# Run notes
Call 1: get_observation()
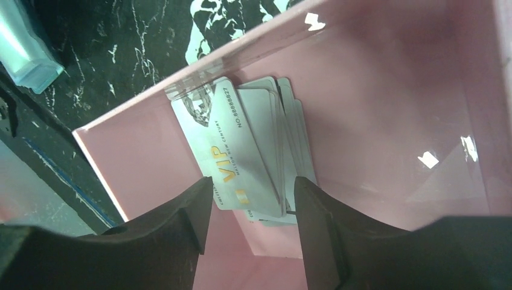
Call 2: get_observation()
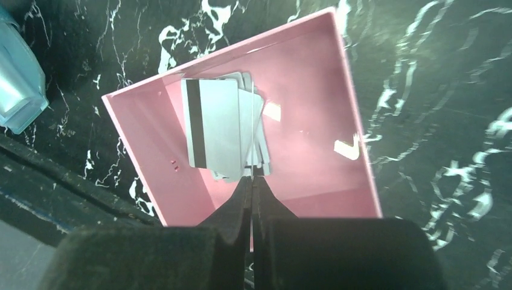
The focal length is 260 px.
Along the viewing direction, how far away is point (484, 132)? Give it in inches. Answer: Around 8.1 inches.
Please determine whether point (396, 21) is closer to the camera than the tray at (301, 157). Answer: Yes.
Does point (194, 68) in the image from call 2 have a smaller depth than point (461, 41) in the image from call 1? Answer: No.
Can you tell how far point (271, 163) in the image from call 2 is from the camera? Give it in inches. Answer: Around 10.0 inches.
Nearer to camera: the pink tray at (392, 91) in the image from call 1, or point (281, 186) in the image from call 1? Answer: The pink tray at (392, 91) in the image from call 1.
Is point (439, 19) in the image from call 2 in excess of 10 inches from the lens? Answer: No.
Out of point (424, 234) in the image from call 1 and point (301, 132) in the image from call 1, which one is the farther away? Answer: Point (301, 132) in the image from call 1.
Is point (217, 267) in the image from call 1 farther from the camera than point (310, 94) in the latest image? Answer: No.
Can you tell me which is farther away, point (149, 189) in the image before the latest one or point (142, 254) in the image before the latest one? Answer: Point (149, 189) in the image before the latest one.
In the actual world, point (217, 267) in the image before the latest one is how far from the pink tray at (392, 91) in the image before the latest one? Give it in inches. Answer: Around 6.3 inches.
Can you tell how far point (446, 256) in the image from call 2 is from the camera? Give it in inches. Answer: Around 9.8 inches.
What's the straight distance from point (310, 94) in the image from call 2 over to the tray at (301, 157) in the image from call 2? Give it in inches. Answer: Around 2.3 inches.
